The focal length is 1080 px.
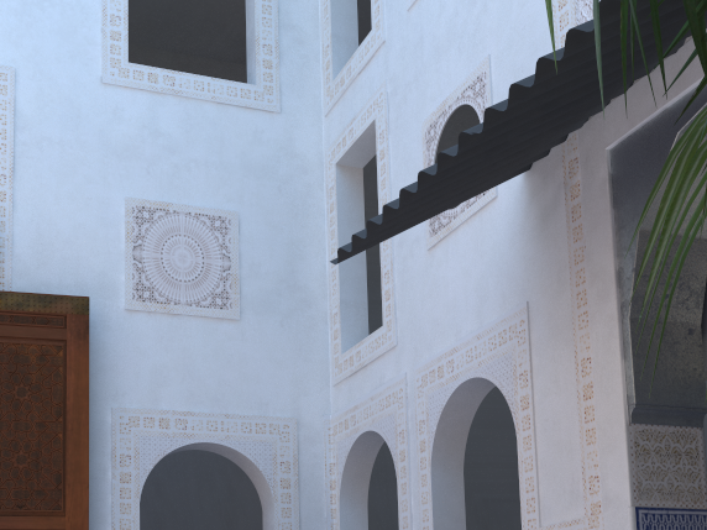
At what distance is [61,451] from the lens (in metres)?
4.63

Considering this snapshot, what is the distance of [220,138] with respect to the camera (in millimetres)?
5593

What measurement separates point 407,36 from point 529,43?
42.3 inches

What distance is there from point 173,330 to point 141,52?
362cm

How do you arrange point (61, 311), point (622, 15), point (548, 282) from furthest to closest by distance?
point (61, 311) → point (548, 282) → point (622, 15)

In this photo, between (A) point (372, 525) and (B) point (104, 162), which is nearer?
(B) point (104, 162)

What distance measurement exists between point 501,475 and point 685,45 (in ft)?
18.0

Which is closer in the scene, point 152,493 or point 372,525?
point 152,493

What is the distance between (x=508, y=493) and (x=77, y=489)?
4402 millimetres

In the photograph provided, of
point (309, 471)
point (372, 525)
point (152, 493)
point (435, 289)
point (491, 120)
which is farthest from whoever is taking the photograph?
point (372, 525)

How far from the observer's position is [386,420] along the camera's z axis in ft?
15.5

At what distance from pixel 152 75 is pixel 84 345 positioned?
57.4 inches

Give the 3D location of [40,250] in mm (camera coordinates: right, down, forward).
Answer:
(-1427, -66, 5031)

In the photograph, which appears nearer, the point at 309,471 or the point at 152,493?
the point at 309,471

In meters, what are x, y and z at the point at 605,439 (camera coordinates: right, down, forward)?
(0.76, 0.52, 3.24)

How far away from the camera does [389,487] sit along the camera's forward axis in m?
7.82

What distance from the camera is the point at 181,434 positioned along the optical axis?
196 inches

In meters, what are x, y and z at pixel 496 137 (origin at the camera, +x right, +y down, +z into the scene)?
(0.37, -0.32, 2.99)

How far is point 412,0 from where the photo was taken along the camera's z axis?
196 inches

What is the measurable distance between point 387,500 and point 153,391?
10.5ft

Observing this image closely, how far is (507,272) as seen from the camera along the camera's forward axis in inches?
155

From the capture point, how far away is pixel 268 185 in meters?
5.62

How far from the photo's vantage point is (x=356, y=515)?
5105 millimetres
